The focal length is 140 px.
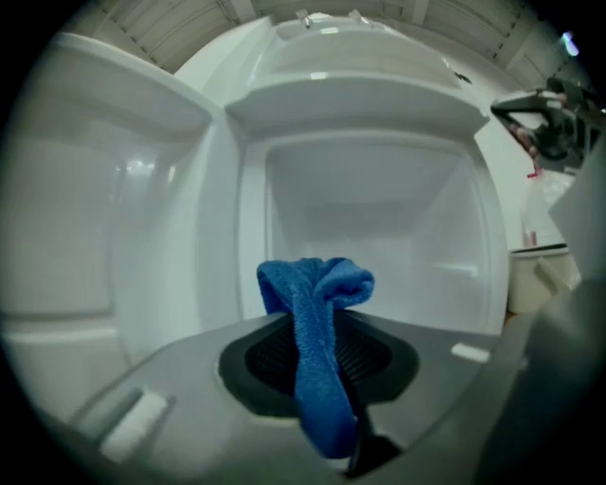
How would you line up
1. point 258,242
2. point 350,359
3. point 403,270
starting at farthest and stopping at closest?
point 403,270, point 258,242, point 350,359

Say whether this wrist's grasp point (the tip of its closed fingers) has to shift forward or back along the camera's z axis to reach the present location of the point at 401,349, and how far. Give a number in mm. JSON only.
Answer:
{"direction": "back", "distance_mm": 61}

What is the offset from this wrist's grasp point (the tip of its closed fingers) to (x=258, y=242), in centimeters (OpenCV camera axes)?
(-5.0, -5.2, 0.7)

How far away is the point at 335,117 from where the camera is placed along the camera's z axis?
0.115 m

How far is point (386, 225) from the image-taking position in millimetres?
233

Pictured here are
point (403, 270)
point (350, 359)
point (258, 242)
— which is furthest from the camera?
point (403, 270)

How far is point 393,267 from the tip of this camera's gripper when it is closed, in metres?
0.184

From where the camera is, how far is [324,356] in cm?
8.4

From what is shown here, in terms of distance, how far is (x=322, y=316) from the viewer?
0.094 m

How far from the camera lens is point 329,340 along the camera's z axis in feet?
0.301

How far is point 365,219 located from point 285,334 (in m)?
0.222

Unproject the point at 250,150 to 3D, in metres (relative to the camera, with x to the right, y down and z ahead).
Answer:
(-0.054, -0.085, 0.115)

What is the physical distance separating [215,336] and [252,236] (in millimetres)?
80

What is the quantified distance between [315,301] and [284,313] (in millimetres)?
25

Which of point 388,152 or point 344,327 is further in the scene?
point 388,152

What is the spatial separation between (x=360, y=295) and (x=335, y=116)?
0.541 feet

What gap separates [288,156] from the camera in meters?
0.132

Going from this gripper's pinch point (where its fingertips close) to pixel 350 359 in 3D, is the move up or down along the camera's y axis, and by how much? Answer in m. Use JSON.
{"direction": "down", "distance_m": 0.026}

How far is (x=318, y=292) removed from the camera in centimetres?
9.6

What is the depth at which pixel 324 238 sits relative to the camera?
265 mm

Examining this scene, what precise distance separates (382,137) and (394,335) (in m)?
0.173

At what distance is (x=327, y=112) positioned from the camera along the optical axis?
11.2cm

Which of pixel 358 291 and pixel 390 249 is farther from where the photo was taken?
pixel 390 249

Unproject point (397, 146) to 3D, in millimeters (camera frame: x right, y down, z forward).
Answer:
(98, -105, 126)

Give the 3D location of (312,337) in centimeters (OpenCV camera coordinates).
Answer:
(0.3, 6.6, 8.6)

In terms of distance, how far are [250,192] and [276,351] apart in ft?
0.404
